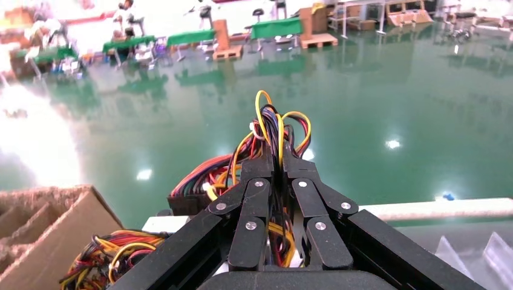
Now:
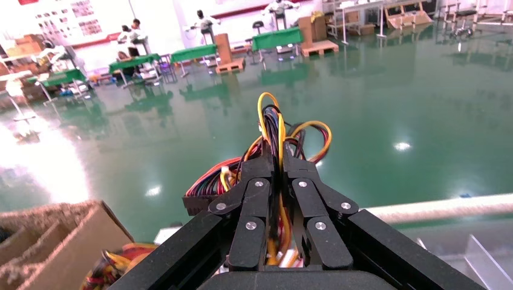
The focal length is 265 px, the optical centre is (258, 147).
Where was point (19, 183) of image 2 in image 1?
[6, 161]
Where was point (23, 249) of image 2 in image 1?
[13, 229]
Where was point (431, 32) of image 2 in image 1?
[429, 32]
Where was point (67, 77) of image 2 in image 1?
[59, 53]
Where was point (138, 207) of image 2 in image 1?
[127, 190]
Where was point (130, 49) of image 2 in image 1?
[126, 28]
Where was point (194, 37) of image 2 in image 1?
[192, 21]
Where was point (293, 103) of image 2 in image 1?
[289, 94]
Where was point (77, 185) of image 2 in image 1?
[66, 165]
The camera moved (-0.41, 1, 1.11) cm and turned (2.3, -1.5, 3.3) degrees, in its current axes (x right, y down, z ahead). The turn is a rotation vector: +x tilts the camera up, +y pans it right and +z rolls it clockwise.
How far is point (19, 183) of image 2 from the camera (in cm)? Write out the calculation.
Match in image 1: (6, 161)
Lens distortion: small
Without the rotation = (6, 161) rotated by (-2.3, 1.5, -3.3) degrees = (19, 185)
Shift in y = 185 − 183 = 2 px, too small to triangulate
Depth ≈ 269.6 cm
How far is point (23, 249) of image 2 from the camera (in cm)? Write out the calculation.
Match in image 1: (13, 229)
Lens distortion: small
Without the rotation = (13, 229) rotated by (-2.3, 1.5, -3.3) degrees = (28, 252)
Shift in x = 28 − 23 = 5 px, too small to triangulate
Depth ≈ 41.9 cm
